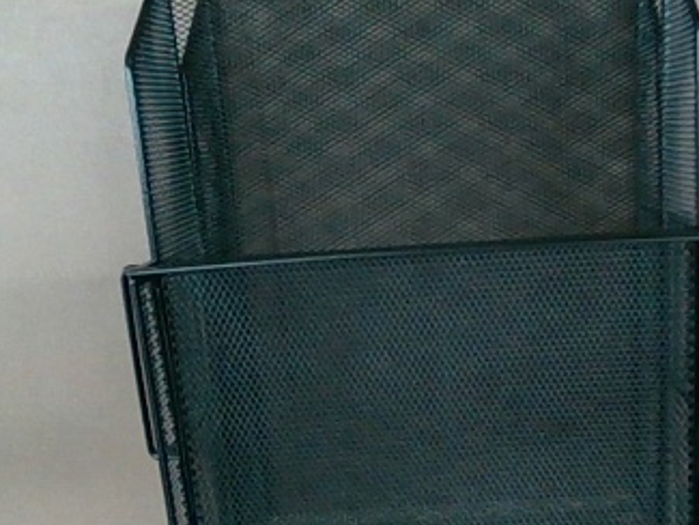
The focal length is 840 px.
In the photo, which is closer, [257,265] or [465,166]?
[257,265]

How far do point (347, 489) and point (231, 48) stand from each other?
0.890 feet

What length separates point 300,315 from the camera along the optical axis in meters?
0.499

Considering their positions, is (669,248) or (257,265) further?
(669,248)

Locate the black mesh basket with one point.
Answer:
(431, 304)

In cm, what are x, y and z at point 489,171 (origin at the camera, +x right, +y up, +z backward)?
(8.1, 5.3, -48.0)

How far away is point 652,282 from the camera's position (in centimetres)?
47.4

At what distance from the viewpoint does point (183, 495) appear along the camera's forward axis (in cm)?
38.5

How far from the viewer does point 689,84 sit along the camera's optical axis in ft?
1.155

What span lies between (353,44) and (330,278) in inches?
5.27

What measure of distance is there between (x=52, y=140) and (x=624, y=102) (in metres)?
0.330

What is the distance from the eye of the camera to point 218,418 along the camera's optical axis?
45.5 cm

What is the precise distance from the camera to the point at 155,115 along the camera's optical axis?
1.262 ft

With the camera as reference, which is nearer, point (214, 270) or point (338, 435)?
point (214, 270)

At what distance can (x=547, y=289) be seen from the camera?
18.97 inches

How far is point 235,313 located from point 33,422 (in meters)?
0.158

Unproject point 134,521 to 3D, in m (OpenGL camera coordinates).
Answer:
(-0.137, -0.167, -0.542)

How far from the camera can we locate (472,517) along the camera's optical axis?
51.1cm
